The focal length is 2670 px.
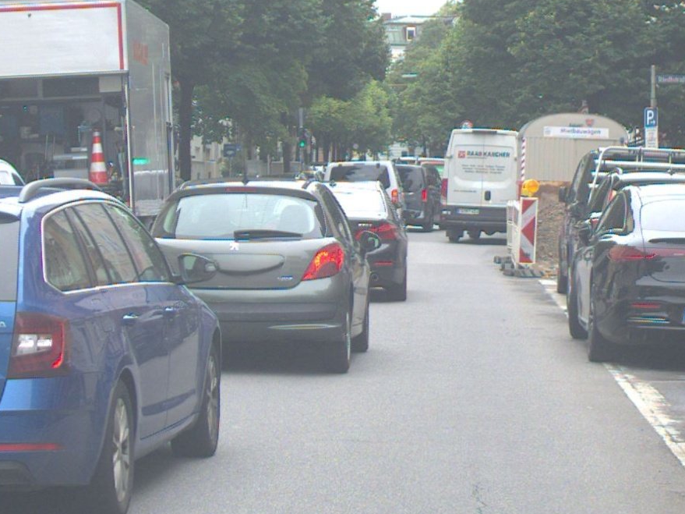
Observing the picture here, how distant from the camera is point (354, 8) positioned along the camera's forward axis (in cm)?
6533

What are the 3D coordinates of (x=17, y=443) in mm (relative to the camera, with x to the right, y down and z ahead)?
(-1246, 710, 10213)

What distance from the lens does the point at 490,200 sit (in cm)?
6202

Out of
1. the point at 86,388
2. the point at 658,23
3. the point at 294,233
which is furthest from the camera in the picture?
the point at 658,23

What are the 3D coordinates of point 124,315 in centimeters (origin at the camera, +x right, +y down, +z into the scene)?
(-91, 24, 1107)

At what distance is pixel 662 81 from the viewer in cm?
6728

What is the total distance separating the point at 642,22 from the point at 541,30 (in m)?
2.51

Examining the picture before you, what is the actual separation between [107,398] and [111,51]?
80.4ft

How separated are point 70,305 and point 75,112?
26.6m

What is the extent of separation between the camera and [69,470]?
10470 mm

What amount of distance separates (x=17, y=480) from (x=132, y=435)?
3.07 ft

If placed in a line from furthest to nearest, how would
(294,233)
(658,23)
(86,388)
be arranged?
(658,23)
(294,233)
(86,388)

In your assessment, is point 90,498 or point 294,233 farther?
point 294,233

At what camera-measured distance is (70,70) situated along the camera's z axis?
114ft

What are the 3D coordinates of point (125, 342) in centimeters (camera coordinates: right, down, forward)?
(-87, 34, 1066)

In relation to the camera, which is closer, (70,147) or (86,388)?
(86,388)

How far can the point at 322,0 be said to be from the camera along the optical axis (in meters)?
63.8

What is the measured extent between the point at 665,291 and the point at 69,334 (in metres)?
11.6

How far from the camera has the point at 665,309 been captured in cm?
2143

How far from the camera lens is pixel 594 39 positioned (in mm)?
67013

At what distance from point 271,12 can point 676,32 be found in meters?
15.8

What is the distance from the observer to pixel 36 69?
3477 centimetres
